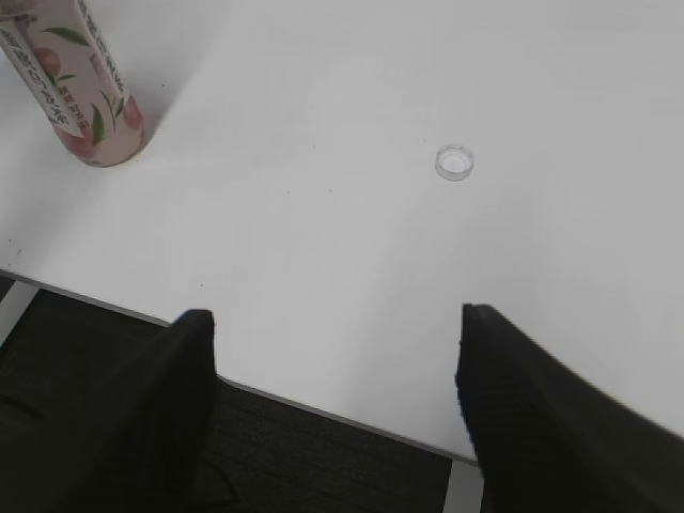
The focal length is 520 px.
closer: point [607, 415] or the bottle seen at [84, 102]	point [607, 415]
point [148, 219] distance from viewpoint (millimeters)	405
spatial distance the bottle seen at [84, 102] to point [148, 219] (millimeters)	93
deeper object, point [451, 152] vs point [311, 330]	point [451, 152]
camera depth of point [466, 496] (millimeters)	1041
